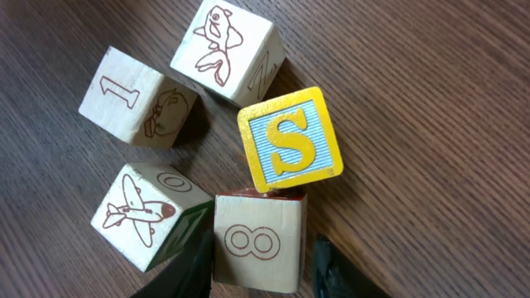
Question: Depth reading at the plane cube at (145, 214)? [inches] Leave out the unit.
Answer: 3.9

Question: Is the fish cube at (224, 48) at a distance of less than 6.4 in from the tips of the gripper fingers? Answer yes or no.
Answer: Yes.

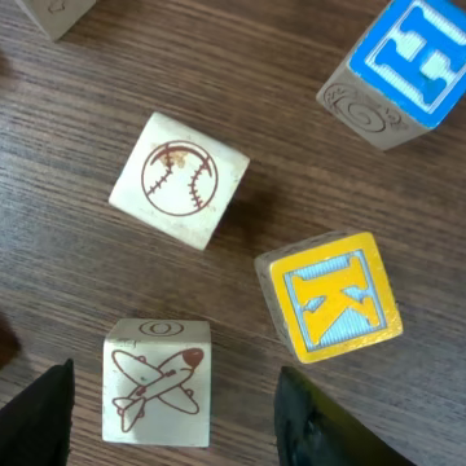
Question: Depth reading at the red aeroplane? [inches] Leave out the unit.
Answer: 4.5

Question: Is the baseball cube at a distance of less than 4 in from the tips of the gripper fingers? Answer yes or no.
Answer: Yes.

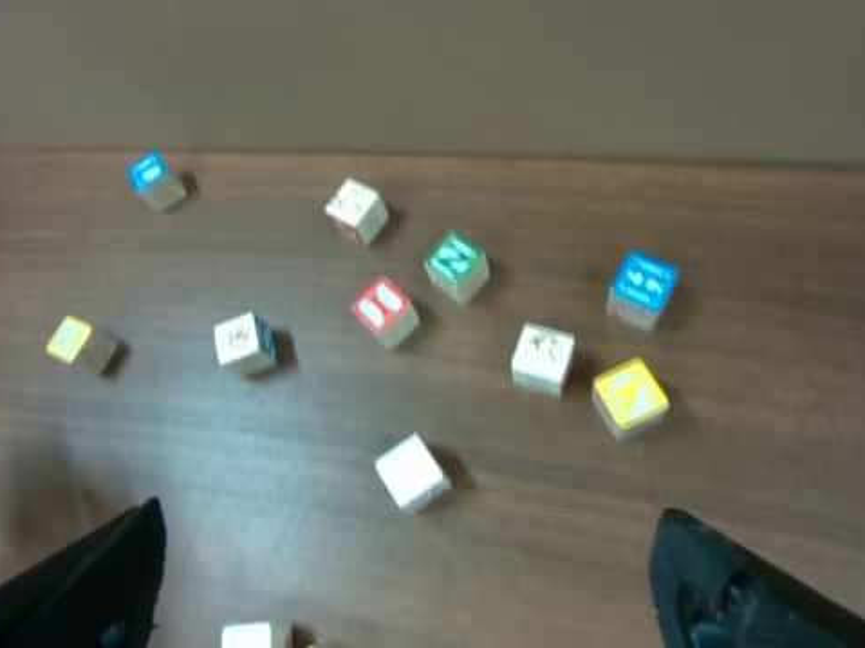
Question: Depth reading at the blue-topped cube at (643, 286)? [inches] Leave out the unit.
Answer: 13.5

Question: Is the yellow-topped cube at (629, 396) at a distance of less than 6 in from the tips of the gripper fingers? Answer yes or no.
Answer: No.

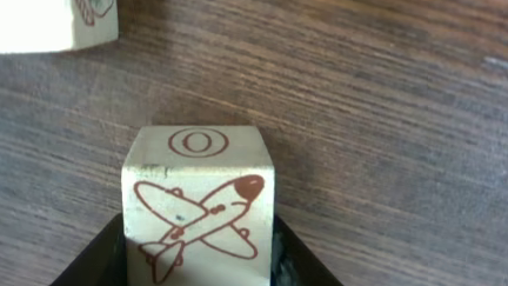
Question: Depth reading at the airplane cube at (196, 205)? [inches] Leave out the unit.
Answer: 3.1

